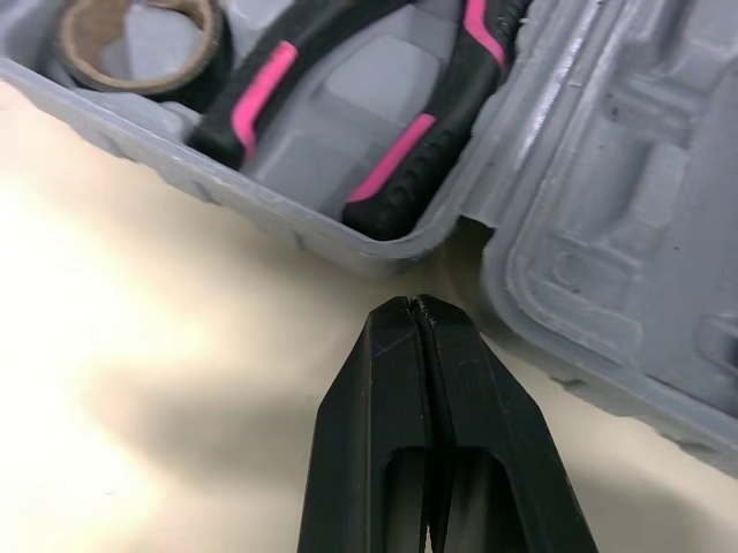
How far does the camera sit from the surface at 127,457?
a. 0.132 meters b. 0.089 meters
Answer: b.
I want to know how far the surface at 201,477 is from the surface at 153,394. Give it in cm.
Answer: 2.0 centimeters.
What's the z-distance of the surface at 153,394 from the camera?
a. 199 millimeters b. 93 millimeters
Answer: b.
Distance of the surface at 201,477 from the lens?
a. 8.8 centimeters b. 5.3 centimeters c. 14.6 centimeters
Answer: a.
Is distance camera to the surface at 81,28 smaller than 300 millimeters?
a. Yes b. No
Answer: a.
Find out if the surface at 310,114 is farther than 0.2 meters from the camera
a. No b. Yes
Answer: a.
